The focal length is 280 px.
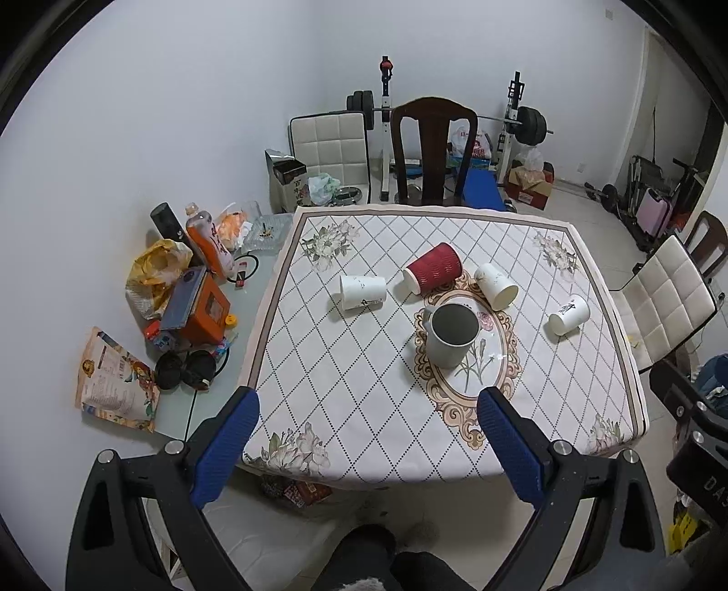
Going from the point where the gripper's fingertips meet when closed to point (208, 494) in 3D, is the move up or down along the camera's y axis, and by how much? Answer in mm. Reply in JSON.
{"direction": "down", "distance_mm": 23}

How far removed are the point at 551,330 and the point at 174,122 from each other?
1057 millimetres

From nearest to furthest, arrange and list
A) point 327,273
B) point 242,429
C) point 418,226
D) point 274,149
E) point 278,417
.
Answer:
point 242,429 < point 278,417 < point 327,273 < point 418,226 < point 274,149

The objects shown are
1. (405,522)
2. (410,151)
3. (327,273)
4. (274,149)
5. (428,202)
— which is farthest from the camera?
(410,151)

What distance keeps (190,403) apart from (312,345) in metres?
0.30

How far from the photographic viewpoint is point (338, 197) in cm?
134.3

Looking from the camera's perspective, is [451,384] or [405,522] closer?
[451,384]

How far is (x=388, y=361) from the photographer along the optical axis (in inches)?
20.32

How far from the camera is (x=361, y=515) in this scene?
2.798ft

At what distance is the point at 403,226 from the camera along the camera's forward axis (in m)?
0.74

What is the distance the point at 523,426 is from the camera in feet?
0.26

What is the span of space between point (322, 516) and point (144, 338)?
628 mm

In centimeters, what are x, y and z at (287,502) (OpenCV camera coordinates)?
(-20.9, 51.9, 59.4)

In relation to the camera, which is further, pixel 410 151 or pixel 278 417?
pixel 410 151

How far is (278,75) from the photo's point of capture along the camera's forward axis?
0.95 meters

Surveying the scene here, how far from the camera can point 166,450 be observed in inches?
2.46

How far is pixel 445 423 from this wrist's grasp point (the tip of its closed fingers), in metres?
0.38

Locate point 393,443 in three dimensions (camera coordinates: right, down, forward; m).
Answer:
(0.045, 0.227, 0.427)

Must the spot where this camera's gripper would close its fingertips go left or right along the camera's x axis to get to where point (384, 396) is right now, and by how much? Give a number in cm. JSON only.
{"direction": "right", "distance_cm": 3.2}

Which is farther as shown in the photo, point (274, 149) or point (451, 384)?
point (274, 149)

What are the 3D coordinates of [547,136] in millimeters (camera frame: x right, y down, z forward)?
(1690, -1599, 1824)

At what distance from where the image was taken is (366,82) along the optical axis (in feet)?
5.46

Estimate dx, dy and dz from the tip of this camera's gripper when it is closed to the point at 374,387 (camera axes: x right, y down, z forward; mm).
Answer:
(16, 108, 358)

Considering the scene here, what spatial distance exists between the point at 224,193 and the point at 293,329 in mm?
587

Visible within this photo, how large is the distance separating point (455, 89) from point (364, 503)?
2728 mm

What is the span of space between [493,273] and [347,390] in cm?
38.0

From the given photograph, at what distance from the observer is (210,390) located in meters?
0.50
